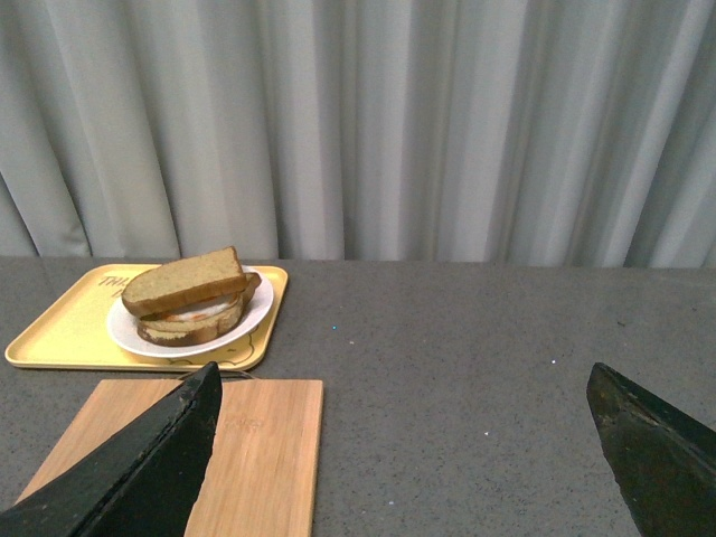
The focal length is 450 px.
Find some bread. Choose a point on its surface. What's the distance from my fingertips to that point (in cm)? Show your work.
Where the fingertips would meet: pixel (393, 374), depth ≈ 10.0 cm
Bread: pixel (190, 280), depth ≈ 52.5 cm
Forward = object depth − fingertip depth = 52.5 − 10.0 = 42.5 cm
Right of the fingertips ≈ -20.6 cm
Down from the fingertips ≈ -1.5 cm
Total distance = √(forward² + right² + down²) = √(42.5² + (-20.6)² + (-1.5)²) = 47.3 cm
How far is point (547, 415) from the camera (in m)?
0.452
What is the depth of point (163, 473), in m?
0.076
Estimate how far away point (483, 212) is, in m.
0.696
